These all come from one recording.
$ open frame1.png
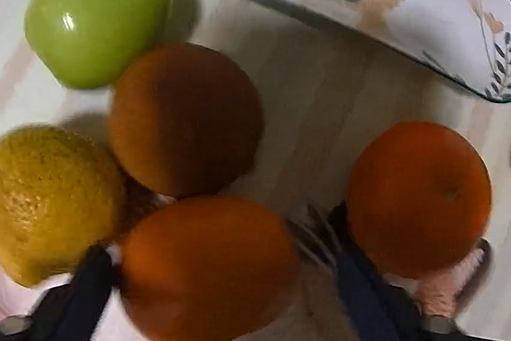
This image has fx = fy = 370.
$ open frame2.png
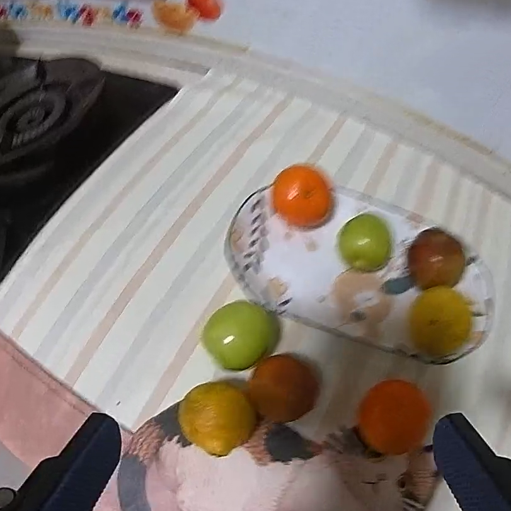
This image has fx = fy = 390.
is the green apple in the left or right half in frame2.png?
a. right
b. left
a
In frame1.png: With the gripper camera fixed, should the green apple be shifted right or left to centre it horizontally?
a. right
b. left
a
